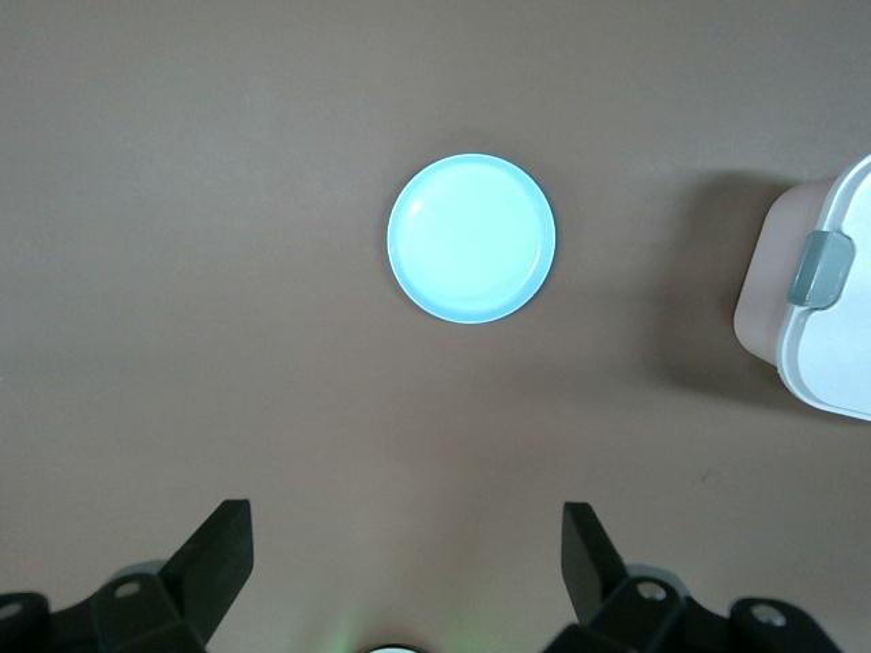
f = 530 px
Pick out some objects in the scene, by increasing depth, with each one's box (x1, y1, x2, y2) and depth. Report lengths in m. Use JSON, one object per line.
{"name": "white plastic lunch box", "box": [734, 155, 871, 420], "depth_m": 0.458}
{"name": "light blue round plate", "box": [387, 154, 555, 324], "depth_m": 0.595}

